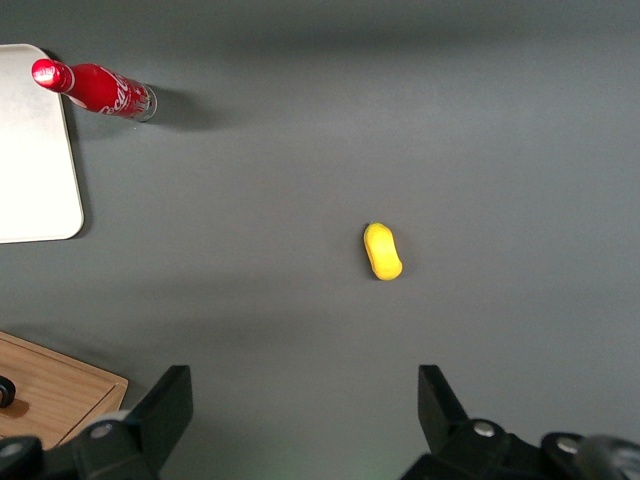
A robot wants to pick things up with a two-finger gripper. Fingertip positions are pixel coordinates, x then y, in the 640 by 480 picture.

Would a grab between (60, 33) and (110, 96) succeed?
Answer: No

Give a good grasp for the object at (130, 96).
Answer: [[73, 52], [73, 111]]

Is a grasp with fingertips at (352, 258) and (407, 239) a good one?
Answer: Yes

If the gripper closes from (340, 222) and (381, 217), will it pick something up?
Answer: No

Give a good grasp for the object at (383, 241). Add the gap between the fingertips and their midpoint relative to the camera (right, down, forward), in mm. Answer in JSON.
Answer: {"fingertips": [[361, 256], [399, 244]], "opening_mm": 59, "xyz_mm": [81, 15, 561]}

